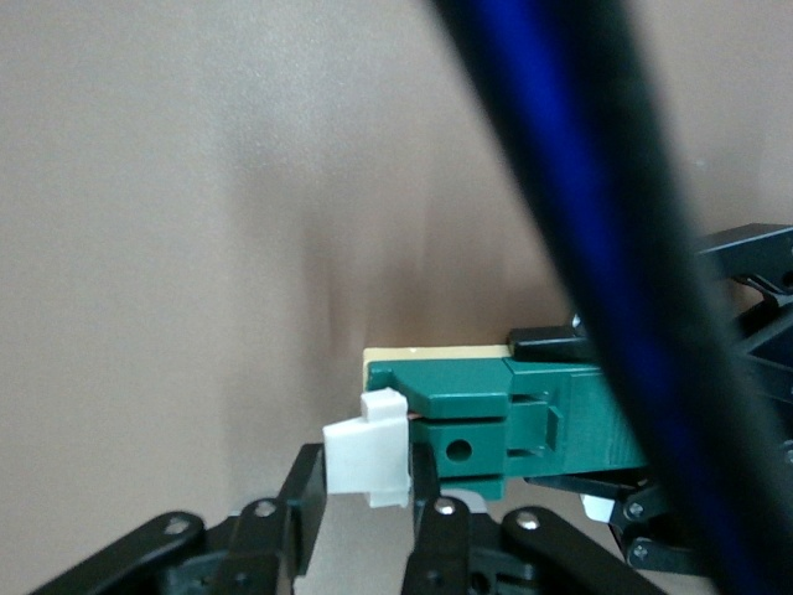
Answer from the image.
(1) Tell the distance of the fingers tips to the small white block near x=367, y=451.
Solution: 15 millimetres
